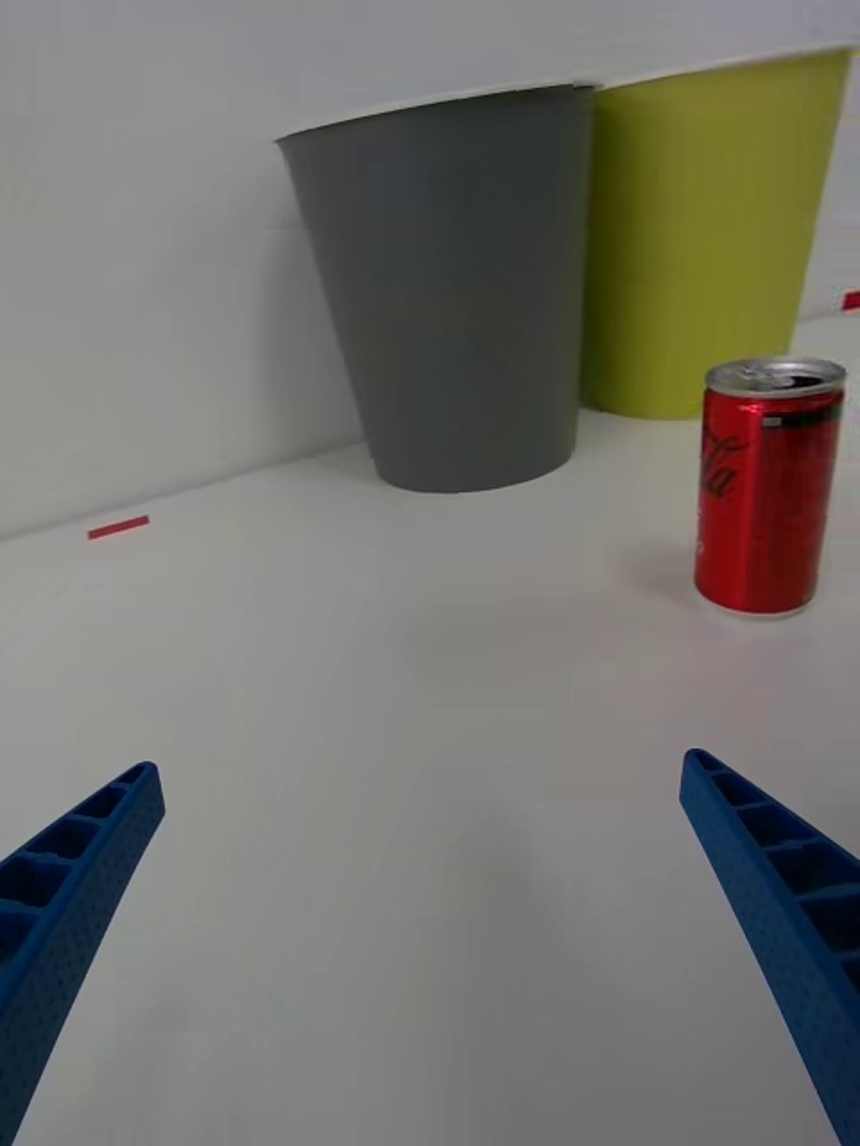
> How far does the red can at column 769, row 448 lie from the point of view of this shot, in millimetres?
272
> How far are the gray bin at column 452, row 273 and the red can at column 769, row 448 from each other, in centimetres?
22.1
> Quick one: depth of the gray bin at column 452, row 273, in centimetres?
40.8
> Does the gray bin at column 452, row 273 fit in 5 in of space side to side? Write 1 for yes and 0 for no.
0
